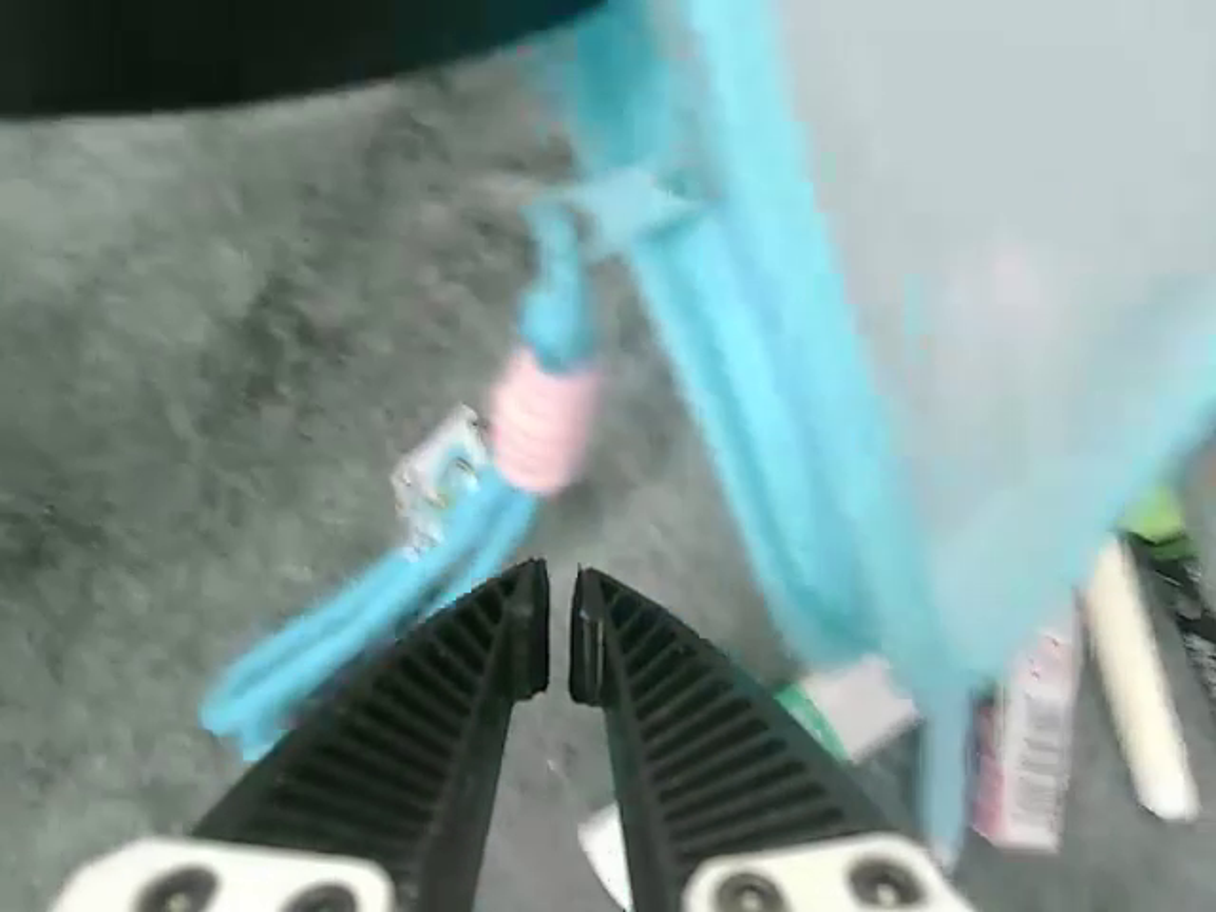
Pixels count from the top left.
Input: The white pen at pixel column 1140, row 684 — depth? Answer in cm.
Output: Approximately 20.8 centimetres
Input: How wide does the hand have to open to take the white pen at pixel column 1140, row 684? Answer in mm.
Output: Approximately 15 millimetres
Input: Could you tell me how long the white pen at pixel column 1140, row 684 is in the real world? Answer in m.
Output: Approximately 0.068 metres
